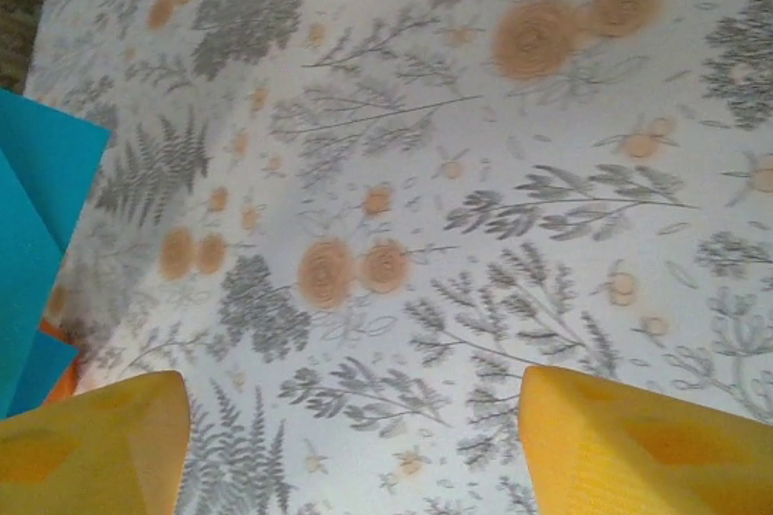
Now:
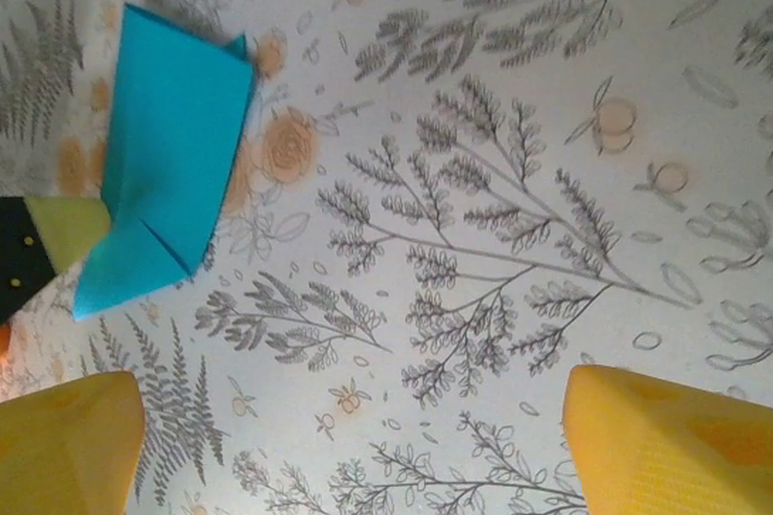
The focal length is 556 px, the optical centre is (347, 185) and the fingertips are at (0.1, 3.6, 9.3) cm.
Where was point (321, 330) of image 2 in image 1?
[394, 407]
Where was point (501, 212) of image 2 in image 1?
[542, 334]
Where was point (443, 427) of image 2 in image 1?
[486, 487]
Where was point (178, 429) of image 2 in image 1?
[246, 481]
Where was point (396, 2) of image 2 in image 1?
[481, 183]
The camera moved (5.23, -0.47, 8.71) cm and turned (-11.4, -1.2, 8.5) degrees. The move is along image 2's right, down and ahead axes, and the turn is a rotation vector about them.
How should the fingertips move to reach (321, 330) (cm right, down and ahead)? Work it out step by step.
In image 1: (394, 407)
Lens distortion: small
Corrected for the turn = (394, 407) rotated by (11.4, 1.2, -8.5) degrees = (426, 278)
Parallax in x = 426 - 321 = 105 px
Pixels from centre = 426 - 347 = 79 px
Depth = (focal length * move right - pixels from centre * move ahead) / parallax = (556 * 5.23 - 79 * 8.71) / 105 = (2907.88 - 688.09) / 105 = 2219.79 / 105 = 21.1 cm
Right of the camera = (x - centre x) * depth / focal length = (321 - 347) * 21.1 / 556 = -1.0 cm
Down from the camera = (y - centre y) * depth / focal length = (330 - 185) * 21.1 / 556 = 5.5 cm
Offset = (right, down, depth) - fingertips = (-1.0, 5.5, 21.1) - (0.1, 3.6, 9.3) = (-1.1, 1.9, 11.8) cm
Between the fingers? no
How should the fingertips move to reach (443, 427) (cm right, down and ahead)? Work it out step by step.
In image 1: (486, 487)
Lens distortion: small
Corrected for the turn = (486, 487) rotated by (11.4, 1.2, -8.5) degrees = (519, 336)
Parallax in y = 336 - 427 = -91 px
Pixels from centre = 336 - 185 = 151 px
Depth = (focal length * move down - pixels from centre * move ahead) / parallax = (556 * (-0.47) - 151 * 8.71) / (-91) = (-261.32 - 1315.21) / (-91) = -1576.53 / (-91) = 17.3 cm
Right of the camera = (x - centre x) * depth / focal length = (443 - 347) * 17.3 / 556 = 3.0 cm
Down from the camera = (y - centre y) * depth / focal length = (427 - 185) * 17.3 / 556 = 7.5 cm
Offset = (right, down, depth) - fingertips = (3.0, 7.5, 17.3) - (0.1, 3.6, 9.3) = (2.9, 3.9, 8.0) cm
Between the fingers? no
